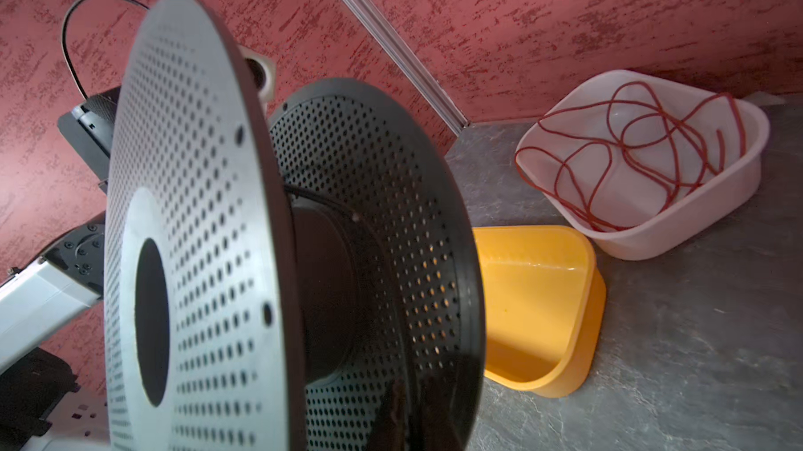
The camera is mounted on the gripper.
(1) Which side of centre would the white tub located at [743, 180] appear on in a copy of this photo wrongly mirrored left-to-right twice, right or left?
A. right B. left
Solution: A
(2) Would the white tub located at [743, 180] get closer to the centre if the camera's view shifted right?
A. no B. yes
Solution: B
